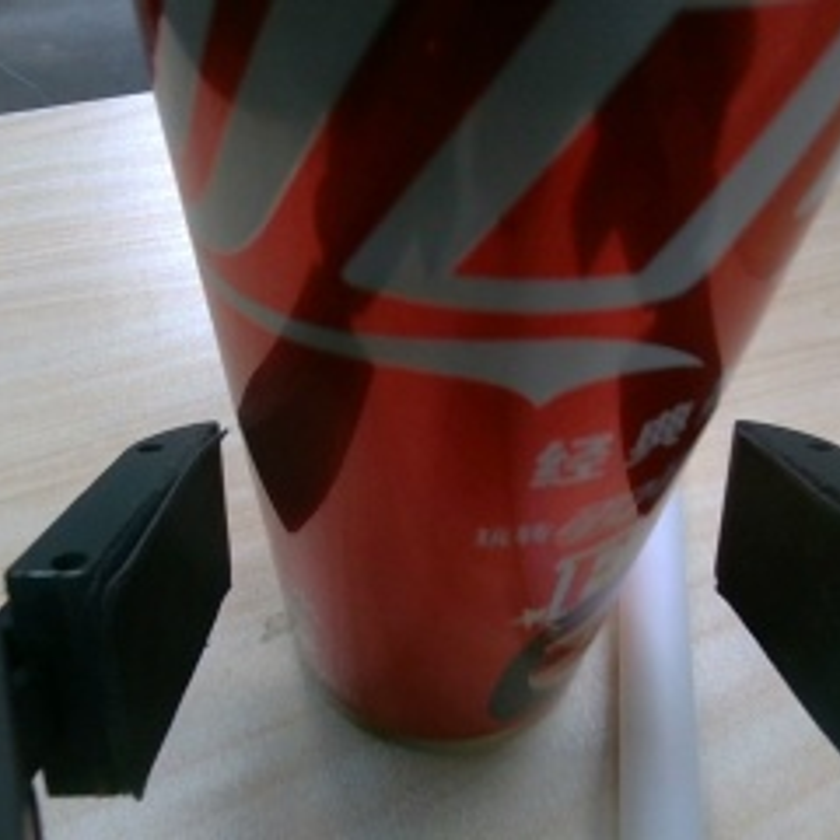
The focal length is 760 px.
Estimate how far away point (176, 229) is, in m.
0.213
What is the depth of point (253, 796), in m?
0.122
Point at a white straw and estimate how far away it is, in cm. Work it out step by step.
Location: (659, 701)
Opposite edges: (615, 669), (692, 666)
Apparent size = √((692 - 615)² + (669 - 666)²) = 77 px
Real size ≈ 1.4 cm
Distance = focal length × real size / apparent size = 760 × 1.4 / 77 = 13.8 cm
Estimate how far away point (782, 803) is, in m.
0.123
